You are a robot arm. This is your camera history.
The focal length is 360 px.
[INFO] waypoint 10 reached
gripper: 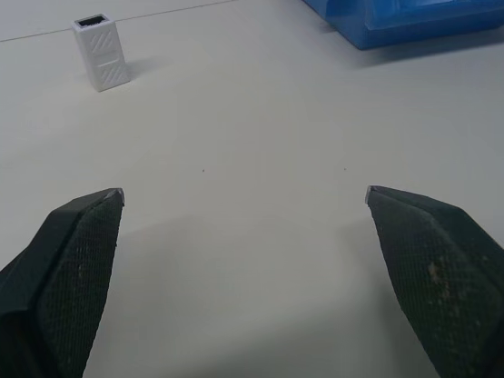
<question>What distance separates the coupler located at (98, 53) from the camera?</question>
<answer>192 millimetres</answer>
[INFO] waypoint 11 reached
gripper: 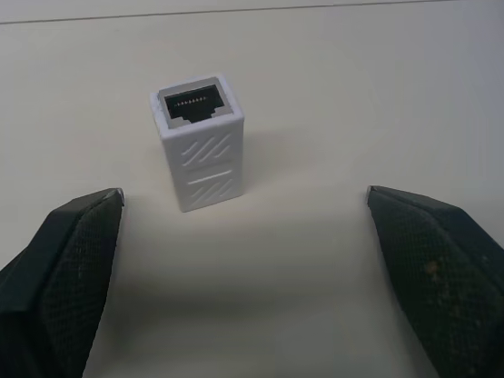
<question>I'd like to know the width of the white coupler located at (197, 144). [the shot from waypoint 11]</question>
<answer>20 millimetres</answer>
